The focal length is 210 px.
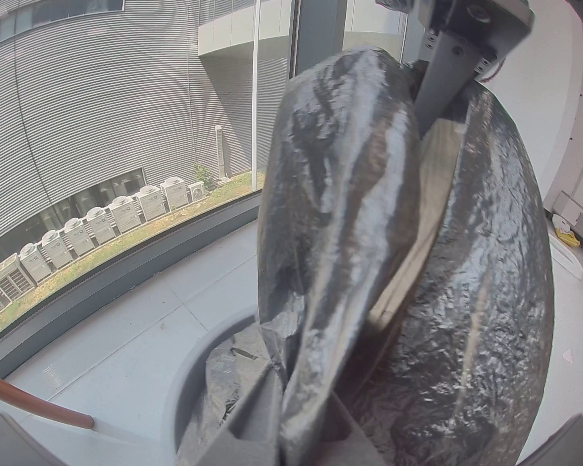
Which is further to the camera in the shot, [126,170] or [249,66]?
[249,66]

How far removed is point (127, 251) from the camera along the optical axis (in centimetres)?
48.3

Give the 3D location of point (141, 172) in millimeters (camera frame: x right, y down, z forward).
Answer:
(-381, -163, 456)

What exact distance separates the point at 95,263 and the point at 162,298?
22.3 cm

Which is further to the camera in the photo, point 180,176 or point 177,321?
point 180,176

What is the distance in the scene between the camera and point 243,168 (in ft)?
2.343

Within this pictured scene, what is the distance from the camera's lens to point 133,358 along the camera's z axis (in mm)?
310

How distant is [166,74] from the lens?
0.398 metres

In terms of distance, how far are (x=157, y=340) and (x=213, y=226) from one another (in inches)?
14.25

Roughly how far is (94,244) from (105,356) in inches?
11.00

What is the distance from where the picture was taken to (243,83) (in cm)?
57.6

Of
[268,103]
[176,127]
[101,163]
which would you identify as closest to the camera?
[101,163]

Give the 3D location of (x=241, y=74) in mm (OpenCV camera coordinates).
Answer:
(-147, -493, 558)

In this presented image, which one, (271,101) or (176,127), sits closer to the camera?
(176,127)

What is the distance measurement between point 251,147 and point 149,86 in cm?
38.5

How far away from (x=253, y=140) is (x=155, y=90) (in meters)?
0.362

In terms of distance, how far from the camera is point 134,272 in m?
0.443

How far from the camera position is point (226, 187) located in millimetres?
687

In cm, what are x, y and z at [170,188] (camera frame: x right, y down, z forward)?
(-33.8, -13.0, 53.7)

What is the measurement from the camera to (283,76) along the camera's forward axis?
2.222 feet

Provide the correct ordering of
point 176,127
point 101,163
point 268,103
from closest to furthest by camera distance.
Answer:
1. point 101,163
2. point 176,127
3. point 268,103

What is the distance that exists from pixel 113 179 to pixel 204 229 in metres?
0.289

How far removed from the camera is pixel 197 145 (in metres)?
0.553
